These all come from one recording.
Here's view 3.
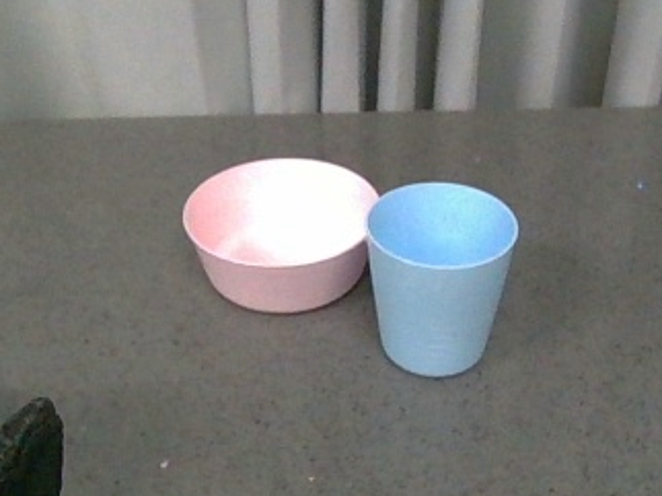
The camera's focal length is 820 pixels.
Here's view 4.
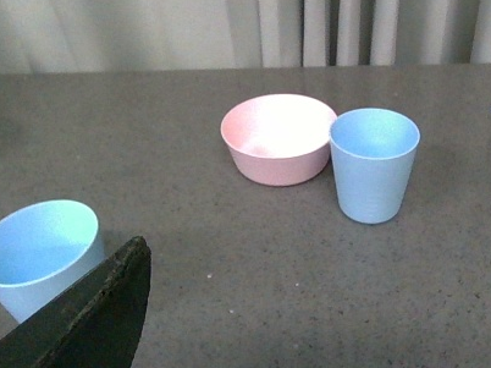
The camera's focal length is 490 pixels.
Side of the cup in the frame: right.
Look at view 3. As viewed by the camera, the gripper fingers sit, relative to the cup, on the left.
